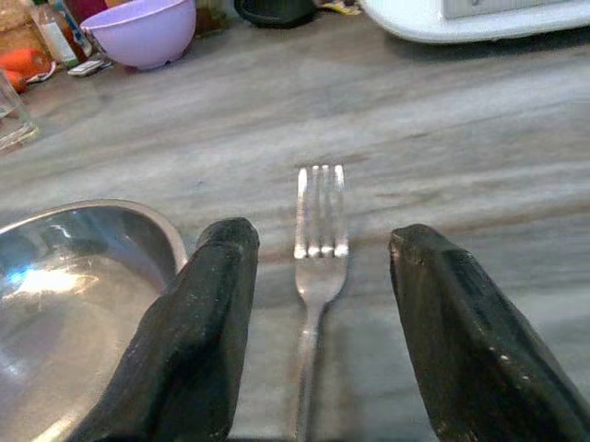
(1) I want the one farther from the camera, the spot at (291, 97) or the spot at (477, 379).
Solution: The spot at (291, 97)
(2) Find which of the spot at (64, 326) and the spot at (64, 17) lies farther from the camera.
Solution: The spot at (64, 17)
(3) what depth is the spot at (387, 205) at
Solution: 17.8 cm
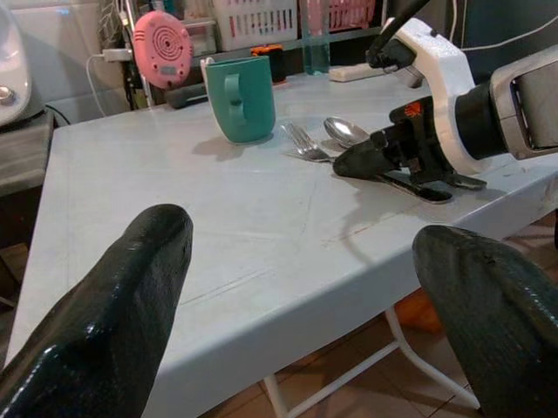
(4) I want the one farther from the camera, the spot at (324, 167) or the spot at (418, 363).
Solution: The spot at (418, 363)
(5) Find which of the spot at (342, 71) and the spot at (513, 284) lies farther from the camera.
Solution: The spot at (342, 71)
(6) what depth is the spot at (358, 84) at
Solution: 74.5 cm
